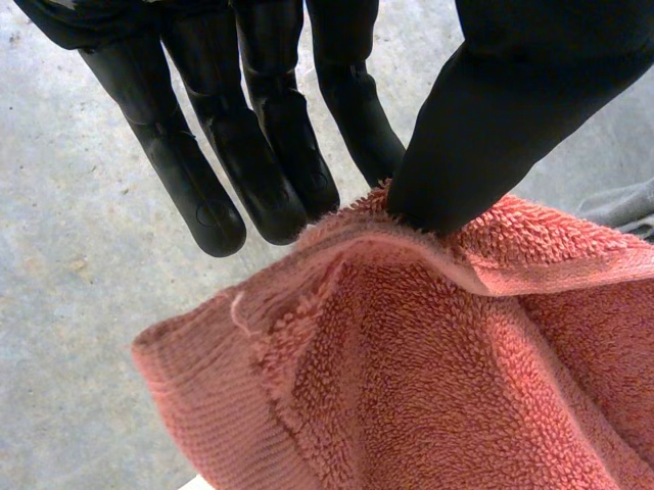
In this picture, how far from the camera is point (375, 67) in mm? 899mm
Where along the depth axis is point (27, 181), counting from the camera in mm? 621mm
how far is point (375, 67) from point (45, 359) in real life
[mm] 844mm
What distance is there between point (27, 181) and point (85, 190) in mm? 80mm
How far is point (624, 209) located from point (54, 230) in mm? 891mm
Camera-to-point (54, 230) range in mm? 631mm
Is point (624, 209) less than 900mm out from the lens? Yes
For this image, determine the depth of point (45, 359). [mm] 614mm
